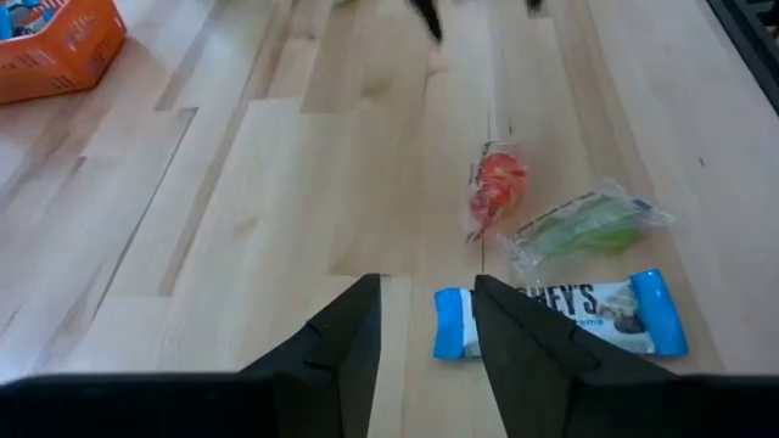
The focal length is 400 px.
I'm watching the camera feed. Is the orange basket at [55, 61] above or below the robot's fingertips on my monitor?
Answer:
above
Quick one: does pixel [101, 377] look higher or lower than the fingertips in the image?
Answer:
lower
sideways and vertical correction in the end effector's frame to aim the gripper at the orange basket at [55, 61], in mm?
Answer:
left: 285, up: 70
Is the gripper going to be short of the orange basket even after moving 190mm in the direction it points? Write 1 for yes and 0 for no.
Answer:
1
